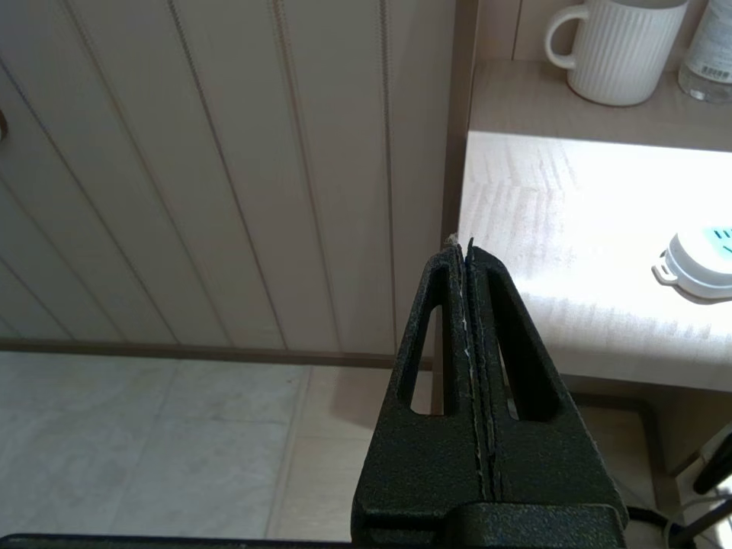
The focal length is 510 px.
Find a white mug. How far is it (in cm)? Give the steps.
Pixel: (613, 63)
Edge pixels: (546, 52), (668, 52)
Size in pixels = 668 - 546 = 122 px
True size ~ 10.8 cm
Distance from the camera = focal length * true size / size in pixels = 510 * 10.8 / 122 = 45.1 cm
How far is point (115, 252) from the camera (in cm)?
89.0
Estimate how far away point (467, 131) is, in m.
0.445
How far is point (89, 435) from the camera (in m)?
1.025
